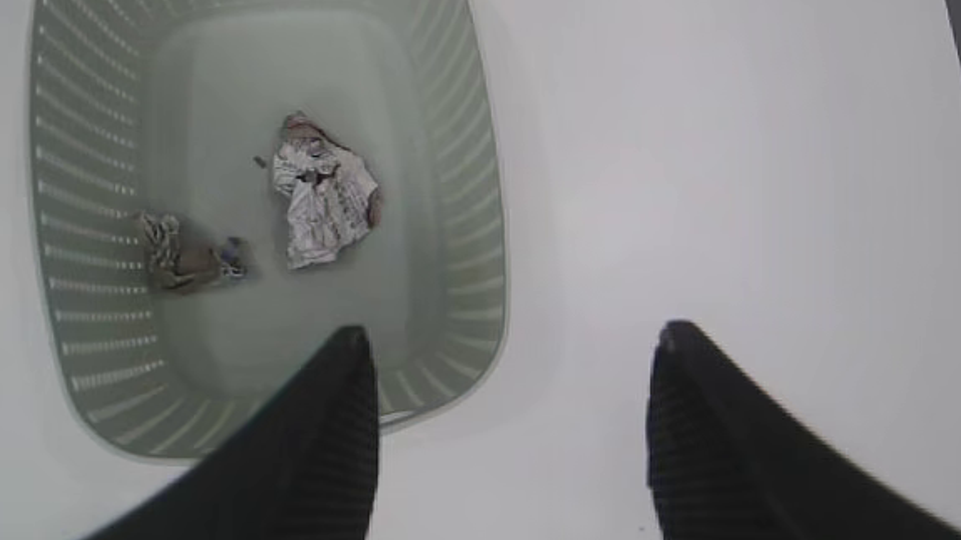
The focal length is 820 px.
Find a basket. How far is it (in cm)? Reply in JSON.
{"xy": [198, 19], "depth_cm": 38.4}
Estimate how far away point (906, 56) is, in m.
0.461
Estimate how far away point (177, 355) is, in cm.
35.3
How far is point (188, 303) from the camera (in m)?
0.360
